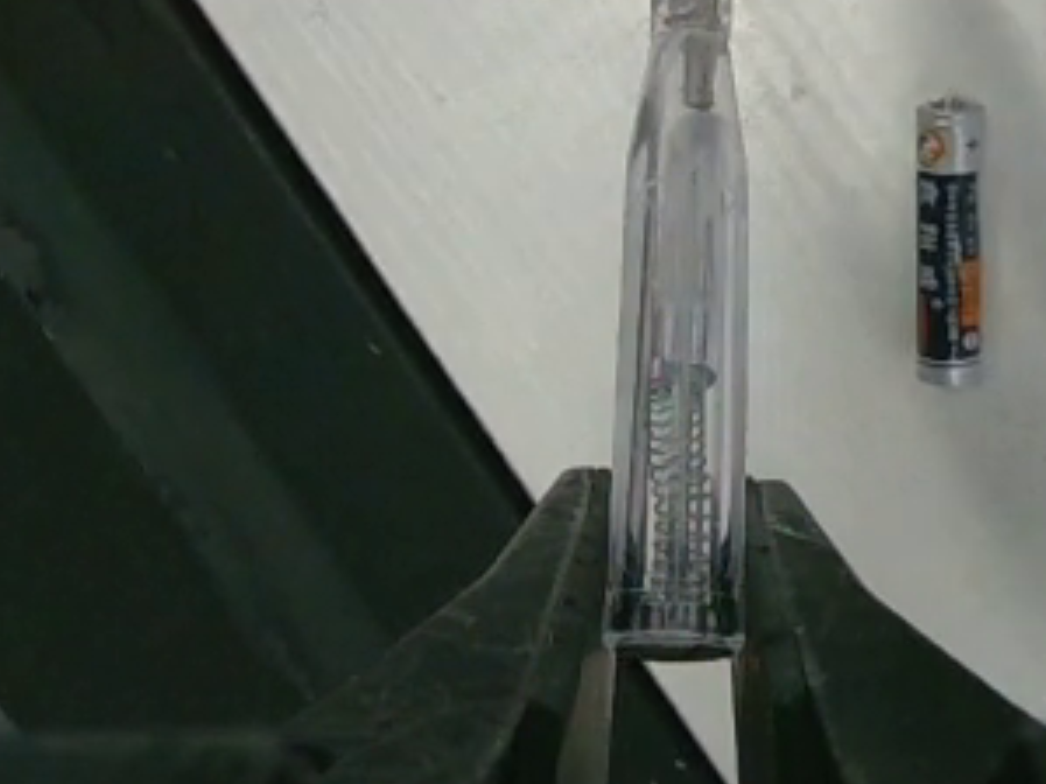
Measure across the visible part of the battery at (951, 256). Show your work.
Physical size ~ 4.4 cm
Endpoints: (951, 96), (951, 386)
Size in pixels = 386 - 96 = 290 px
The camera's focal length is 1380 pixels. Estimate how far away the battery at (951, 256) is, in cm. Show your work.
Distance = focal length * physical size / size in pixels = 1380 * 4.4 / 290 = 20.9 cm
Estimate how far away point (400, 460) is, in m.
0.249
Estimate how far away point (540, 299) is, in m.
0.233
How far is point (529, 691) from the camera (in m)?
0.087
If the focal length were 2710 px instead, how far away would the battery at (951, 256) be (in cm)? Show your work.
Distance = focal length * physical size / size in pixels = 2710 * 4.4 / 290 = 41.1 cm
